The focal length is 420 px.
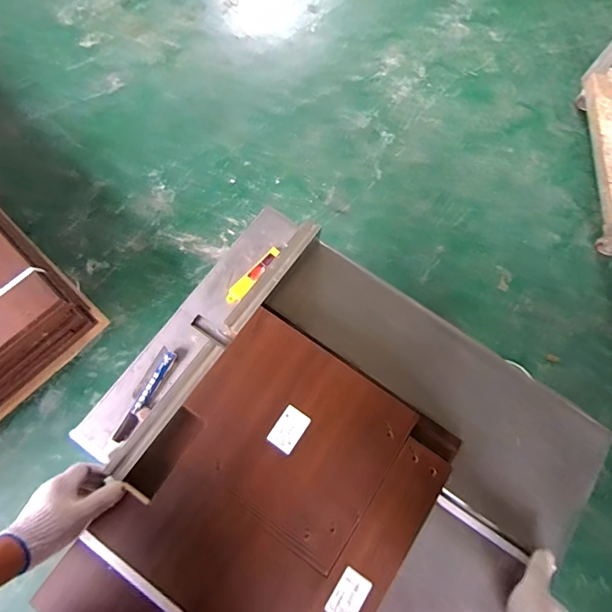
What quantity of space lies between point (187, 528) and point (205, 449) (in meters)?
0.106

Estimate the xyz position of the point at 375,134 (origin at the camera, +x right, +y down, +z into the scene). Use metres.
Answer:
(0.299, -0.732, 1.794)

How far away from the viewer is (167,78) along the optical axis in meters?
1.874

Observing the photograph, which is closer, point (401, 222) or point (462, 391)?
point (462, 391)

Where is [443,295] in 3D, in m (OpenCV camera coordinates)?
(0.514, -0.039, 1.573)

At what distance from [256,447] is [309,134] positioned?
151.2 cm

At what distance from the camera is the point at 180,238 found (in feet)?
5.291

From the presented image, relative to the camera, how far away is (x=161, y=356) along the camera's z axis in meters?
0.724

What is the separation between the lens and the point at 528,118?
6.083 feet

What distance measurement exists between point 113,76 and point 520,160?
5.992 feet

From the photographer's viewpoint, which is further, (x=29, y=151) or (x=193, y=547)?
(x=29, y=151)

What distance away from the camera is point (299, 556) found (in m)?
0.578

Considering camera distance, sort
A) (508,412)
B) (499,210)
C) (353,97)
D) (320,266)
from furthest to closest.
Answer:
(353,97)
(499,210)
(320,266)
(508,412)

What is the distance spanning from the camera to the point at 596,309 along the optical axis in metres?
1.493

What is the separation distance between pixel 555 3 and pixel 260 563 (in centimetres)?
262.4

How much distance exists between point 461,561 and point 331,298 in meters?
0.491

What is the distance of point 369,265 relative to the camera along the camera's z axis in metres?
1.629

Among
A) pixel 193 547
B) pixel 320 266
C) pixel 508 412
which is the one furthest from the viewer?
pixel 320 266

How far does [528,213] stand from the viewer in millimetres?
1710

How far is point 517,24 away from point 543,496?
218.6 centimetres

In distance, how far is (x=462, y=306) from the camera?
1.544 metres

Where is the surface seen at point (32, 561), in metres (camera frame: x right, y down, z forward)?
(-0.327, 0.305, 0.501)

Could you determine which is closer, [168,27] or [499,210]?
[499,210]
